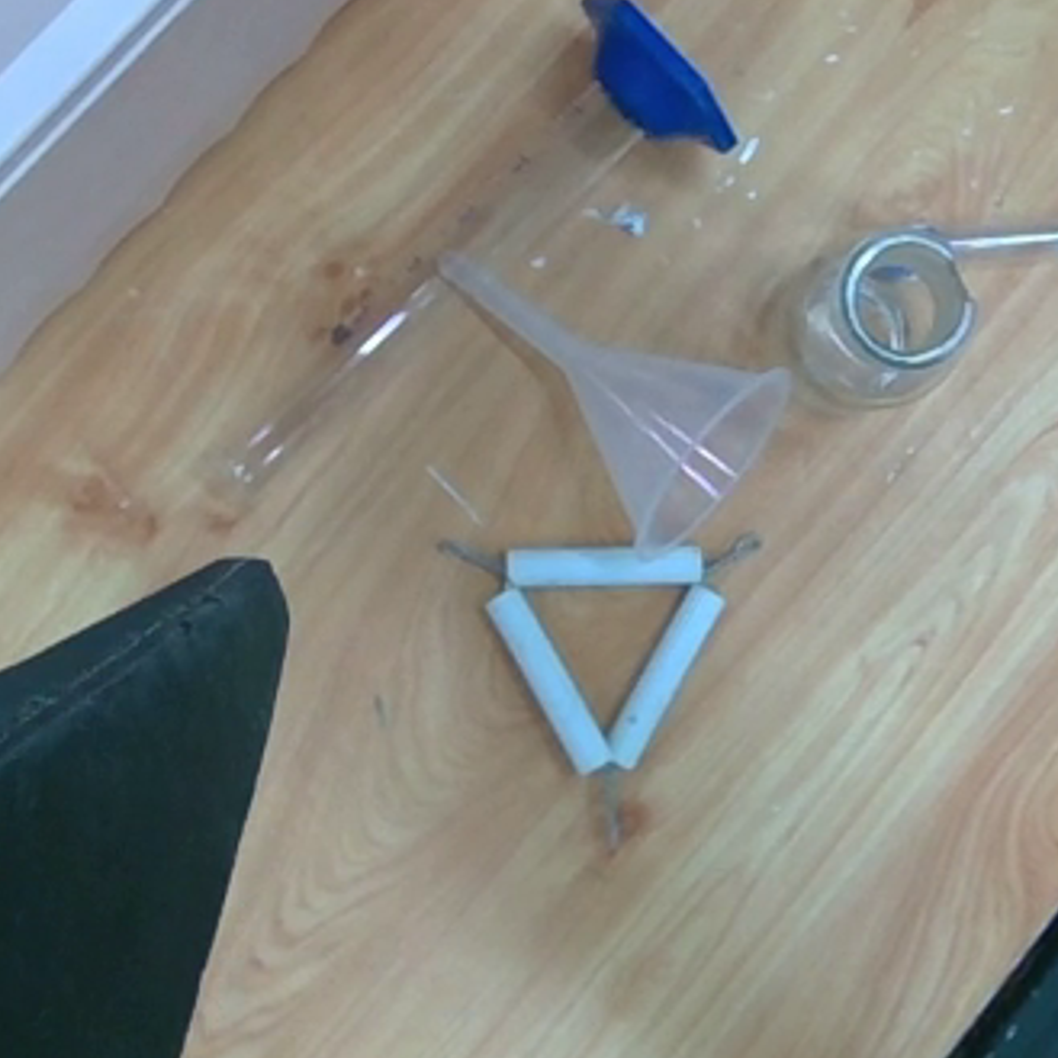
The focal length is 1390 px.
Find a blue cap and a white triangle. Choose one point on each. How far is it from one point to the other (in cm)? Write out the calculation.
Blue cap: at (657, 69), depth ~ 36.2 cm
White triangle: at (602, 644), depth ~ 39.5 cm
Gap across the image ~ 15.6 cm
Depth gap = 39.5 - 36.2 = 3.3 cm
Straight-line distance = sqrt(gap across the image**2 + depth gap**2) = sqrt(15.6**2 + 3.3**2) = 15.9 cm
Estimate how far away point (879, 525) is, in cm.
40.6
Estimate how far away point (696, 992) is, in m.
0.39
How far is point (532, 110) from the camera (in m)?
0.41
